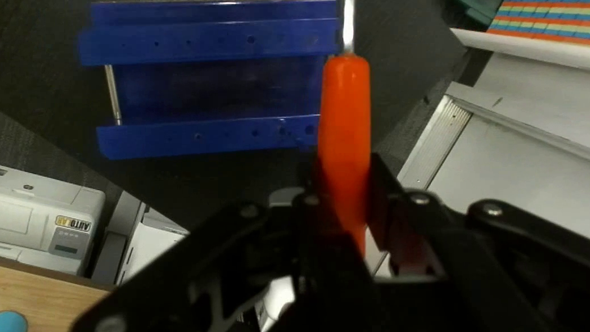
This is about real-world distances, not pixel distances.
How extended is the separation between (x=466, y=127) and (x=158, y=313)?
1.78m

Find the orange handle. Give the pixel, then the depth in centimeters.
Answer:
(345, 115), 15.0 centimeters

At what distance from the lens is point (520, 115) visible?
140.1 centimetres

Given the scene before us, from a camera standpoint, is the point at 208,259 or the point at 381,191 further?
the point at 381,191

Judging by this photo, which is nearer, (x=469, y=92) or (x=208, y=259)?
(x=208, y=259)

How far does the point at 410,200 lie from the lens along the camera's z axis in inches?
5.07

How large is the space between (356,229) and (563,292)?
2.57 inches

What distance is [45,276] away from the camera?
578 mm

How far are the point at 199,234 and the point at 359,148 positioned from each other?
0.07 meters

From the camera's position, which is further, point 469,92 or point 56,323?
point 469,92

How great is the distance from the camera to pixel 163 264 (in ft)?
0.31

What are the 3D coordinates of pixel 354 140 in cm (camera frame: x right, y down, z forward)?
(2.1, -0.9, 15.1)

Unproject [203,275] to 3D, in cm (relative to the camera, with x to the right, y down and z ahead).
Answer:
(-2.1, 2.5, 9.3)

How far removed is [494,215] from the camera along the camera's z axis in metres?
0.12

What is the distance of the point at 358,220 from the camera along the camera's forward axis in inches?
6.05

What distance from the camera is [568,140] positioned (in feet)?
4.01

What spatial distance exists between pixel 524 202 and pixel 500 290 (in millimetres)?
1443

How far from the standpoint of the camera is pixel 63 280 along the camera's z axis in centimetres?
58.2
